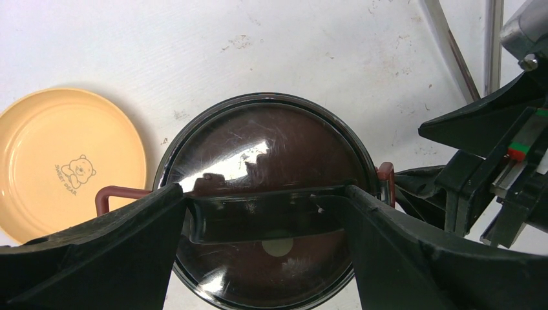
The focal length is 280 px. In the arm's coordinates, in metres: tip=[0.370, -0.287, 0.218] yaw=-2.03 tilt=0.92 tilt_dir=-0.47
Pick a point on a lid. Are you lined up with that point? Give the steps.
Lid: at (267, 143)
Going straight down, the gripper lands at: (262, 190)
Error right in the picture ≈ 0.002 m
Error up in the picture ≈ 0.027 m
Picture right, in the arm's axes = (cos(yaw), sin(yaw)) = (cos(-2.03), sin(-2.03)) = (-0.443, -0.896)
Picture up, in the arm's axes = (-sin(yaw), cos(yaw)) = (0.896, -0.443)
Move = error right × picture right + error up × picture up = 0.002 × (-0.443, -0.896) + 0.027 × (0.896, -0.443) = (0.023, -0.014) m
Target = tip + move = (0.370, -0.287) + (0.023, -0.014) = (0.393, -0.301) m
Distance to move = √(0.023² + (-0.014)²) = 0.027 m
Lined up (within 0.02 m)? 0.027 ≥ 0.02, so no
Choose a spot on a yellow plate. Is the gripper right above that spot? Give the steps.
Yellow plate: at (71, 144)
Going straight down, the gripper lands at: (262, 190)
Error right in the picture ≈ -0.247 m
Error up in the picture ≈ 0.040 m
Picture right, in the arm's axes = (cos(yaw), sin(yaw)) = (cos(-2.03), sin(-2.03)) = (-0.443, -0.896)
Picture up, in the arm's axes = (-sin(yaw), cos(yaw)) = (0.896, -0.443)
Move = error right × picture right + error up × picture up = -0.247 × (-0.443, -0.896) + 0.040 × (0.896, -0.443) = (0.145, 0.204) m
Target = tip + move = (0.370, -0.287) + (0.145, 0.204) = (0.515, -0.083) m
Distance to move = √(0.145² + 0.204²) = 0.250 m
Lined up (within 0.02 m)? 0.250 ≥ 0.02, so no
